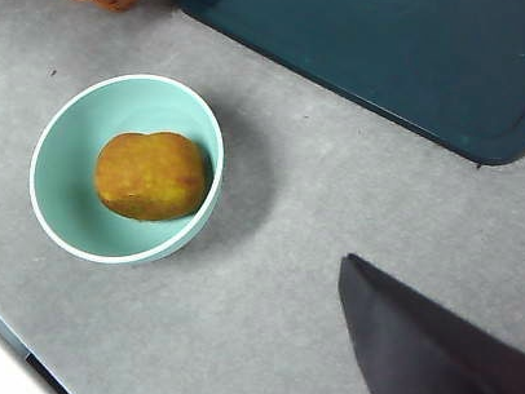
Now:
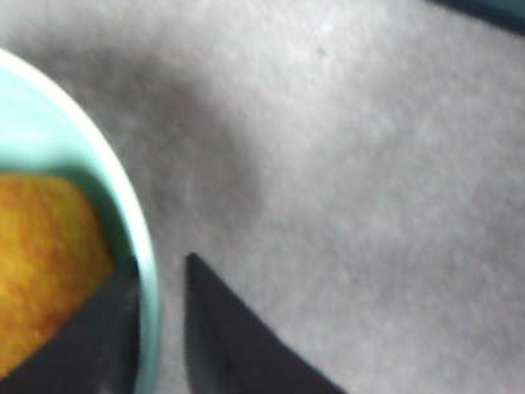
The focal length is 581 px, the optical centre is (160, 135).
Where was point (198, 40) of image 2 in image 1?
[255, 106]
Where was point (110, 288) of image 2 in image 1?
on the gripper
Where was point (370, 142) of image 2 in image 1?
[320, 153]
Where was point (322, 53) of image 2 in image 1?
[306, 117]
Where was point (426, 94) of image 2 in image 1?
[346, 137]
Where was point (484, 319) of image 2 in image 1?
[355, 226]
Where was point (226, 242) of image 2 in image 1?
[253, 186]
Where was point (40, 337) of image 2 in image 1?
[178, 182]
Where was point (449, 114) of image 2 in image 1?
[354, 146]
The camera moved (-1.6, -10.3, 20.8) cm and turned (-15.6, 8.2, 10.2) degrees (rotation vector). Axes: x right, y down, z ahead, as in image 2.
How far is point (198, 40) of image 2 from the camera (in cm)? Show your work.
Same point in image 1: (255, 106)
Lens distortion: small
With the camera's turn undone = (255, 106) rotated by (15.6, -8.2, -10.2) degrees = (152, -67)
Shift in y = -67 − 40 = -107 px
Pixels from centre = -67 − 135 = -202 px
Depth = (focal length × move down − pixels from centre × move ahead) ÷ shift = (581 × (-10.3) − (-202) × 20.8) ÷ (-107) = (-5984.3 − (-4201.6)) ÷ (-107) = -1782.7 ÷ (-107) = 16.7 cm
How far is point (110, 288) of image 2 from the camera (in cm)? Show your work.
Same point in image 1: it moves with the camera, so can't triangulate
Depth by eye ≈ 10.5 cm
